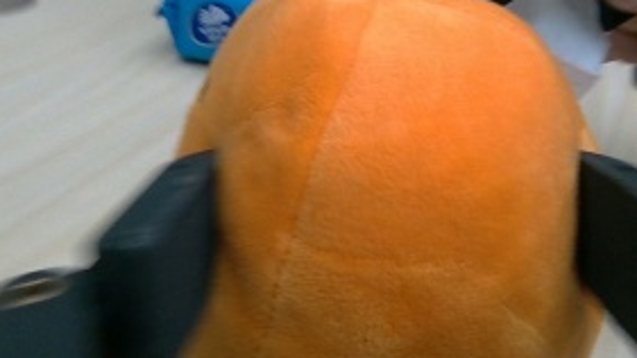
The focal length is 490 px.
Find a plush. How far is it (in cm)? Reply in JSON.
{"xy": [386, 114], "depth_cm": 7.5}
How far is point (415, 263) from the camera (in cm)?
7.4
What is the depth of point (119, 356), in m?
0.064
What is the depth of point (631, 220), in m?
0.075
